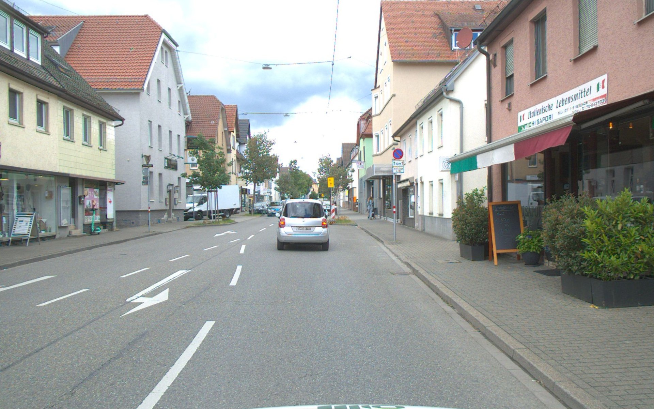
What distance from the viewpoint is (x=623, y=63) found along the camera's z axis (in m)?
8.64

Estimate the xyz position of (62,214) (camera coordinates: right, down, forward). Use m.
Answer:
(-11.23, 0.55, 22.89)

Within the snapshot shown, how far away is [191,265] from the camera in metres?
13.1

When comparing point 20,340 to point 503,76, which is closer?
point 20,340

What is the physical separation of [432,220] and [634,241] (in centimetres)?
1614

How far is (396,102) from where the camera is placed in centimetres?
3578

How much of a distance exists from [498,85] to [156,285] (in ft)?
32.7

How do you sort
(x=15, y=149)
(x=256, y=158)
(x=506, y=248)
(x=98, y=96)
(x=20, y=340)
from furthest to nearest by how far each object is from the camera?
1. (x=256, y=158)
2. (x=98, y=96)
3. (x=15, y=149)
4. (x=506, y=248)
5. (x=20, y=340)

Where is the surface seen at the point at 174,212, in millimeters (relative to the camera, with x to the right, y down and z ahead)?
(-11933, 833, 41514)

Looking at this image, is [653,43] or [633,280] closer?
[633,280]

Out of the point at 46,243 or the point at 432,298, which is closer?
the point at 432,298

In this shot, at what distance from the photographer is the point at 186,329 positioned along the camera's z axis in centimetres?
653

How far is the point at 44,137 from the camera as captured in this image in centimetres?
2167

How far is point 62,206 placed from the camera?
75.1 ft

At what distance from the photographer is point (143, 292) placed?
30.4 ft

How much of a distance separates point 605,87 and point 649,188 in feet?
5.75

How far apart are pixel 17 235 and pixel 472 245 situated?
15.5 meters

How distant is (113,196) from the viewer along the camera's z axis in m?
29.2

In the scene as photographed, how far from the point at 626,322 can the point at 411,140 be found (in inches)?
933

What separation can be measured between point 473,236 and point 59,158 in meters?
17.8

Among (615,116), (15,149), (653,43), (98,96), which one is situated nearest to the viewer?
(653,43)

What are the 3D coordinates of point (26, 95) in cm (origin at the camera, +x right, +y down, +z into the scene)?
(-1130, -373, 2029)

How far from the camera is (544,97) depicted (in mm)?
11697
